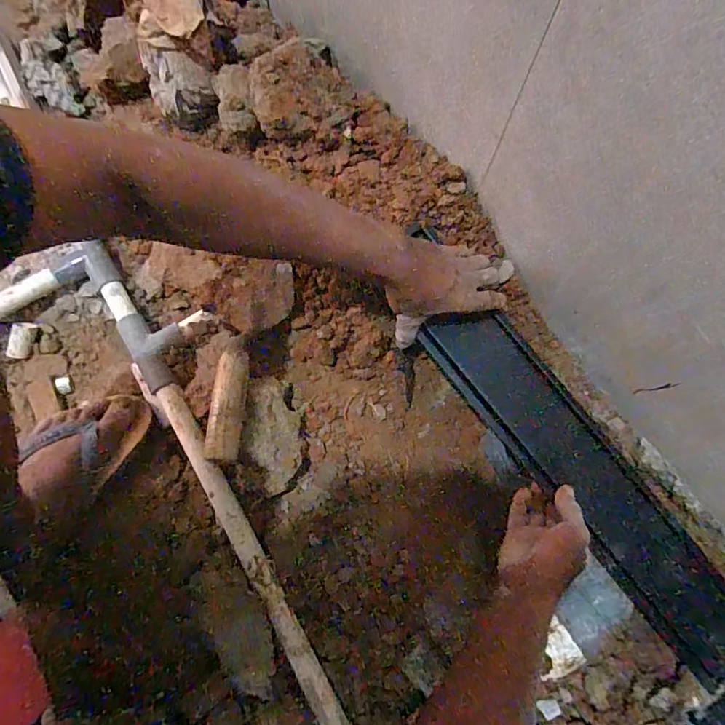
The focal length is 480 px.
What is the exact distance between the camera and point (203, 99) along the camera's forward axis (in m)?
0.59

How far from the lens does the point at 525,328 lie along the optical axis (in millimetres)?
627

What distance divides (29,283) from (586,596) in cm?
79.8

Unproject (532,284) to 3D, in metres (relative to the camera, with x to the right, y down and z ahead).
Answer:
(0.207, -0.095, 0.587)

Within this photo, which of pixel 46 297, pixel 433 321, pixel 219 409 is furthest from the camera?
pixel 46 297

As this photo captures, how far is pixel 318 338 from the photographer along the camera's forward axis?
0.57m

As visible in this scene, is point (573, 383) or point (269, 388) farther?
point (573, 383)

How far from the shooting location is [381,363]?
0.59 metres

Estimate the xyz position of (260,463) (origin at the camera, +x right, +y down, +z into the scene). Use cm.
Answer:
(-10.9, 10.7, 51.3)

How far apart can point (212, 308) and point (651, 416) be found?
0.55 m

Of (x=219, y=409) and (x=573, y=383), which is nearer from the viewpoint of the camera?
(x=219, y=409)

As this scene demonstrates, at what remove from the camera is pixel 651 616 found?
58.9 centimetres

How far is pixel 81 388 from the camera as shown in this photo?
62.9 centimetres

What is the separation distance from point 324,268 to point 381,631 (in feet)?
1.34

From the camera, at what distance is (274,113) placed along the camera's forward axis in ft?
1.86

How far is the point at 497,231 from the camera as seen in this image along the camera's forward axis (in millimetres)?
584

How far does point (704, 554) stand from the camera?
1.926ft

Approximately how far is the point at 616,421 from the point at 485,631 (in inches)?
11.86

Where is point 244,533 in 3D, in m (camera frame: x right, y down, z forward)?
(-0.129, 0.188, 0.530)

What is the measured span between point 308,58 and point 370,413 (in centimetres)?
42.7

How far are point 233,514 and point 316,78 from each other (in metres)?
0.52

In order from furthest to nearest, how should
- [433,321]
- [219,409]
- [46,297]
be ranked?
[46,297] → [433,321] → [219,409]

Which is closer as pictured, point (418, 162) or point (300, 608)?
point (300, 608)
